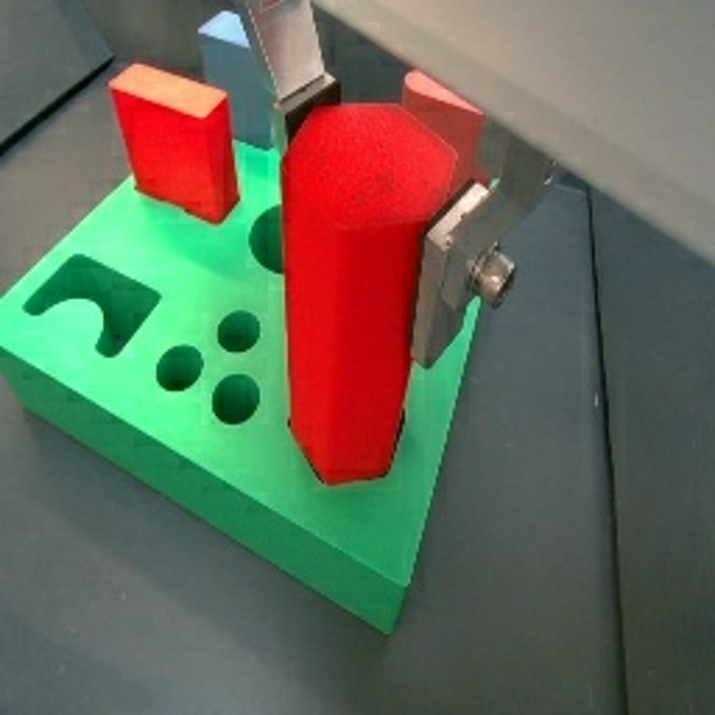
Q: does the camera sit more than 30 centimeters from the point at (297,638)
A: no
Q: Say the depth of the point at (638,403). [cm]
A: 25.2
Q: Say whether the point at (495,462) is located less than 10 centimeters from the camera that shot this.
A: no
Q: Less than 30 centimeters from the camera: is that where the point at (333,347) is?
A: yes
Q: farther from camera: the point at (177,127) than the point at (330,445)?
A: yes
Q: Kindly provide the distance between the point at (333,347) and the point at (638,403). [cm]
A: 21.0
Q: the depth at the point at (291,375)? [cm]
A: 16.3
